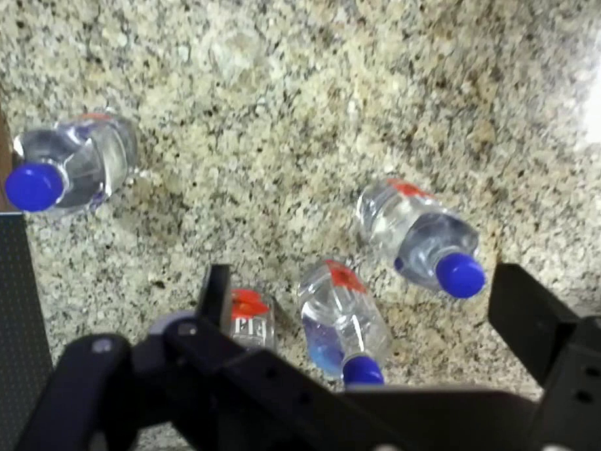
[request] If the items were listed from top to bottom as they appear in the image, would the blue cap located at 460,276 come after the lone bottle located at 78,154?
[reply] Yes
[request] Would cropping away the right half of this picture keep the lone bottle located at 78,154 in view?
[reply] Yes
[request] Seen through the back of a slide of this image, which side holds the lone bottle located at 78,154, left or right?
[reply] Right
[request] If the partly hidden bottle located at 253,328 started tipping sideways toward the blue cap located at 460,276, which side of the partly hidden bottle located at 253,328, right or left as the camera sees it, would need a brace?
[reply] Right
[request] Suppose the partly hidden bottle located at 253,328 is dragged straight away from the blue cap located at 460,276. Which way does it move in the camera's view, left or right?
[reply] Left
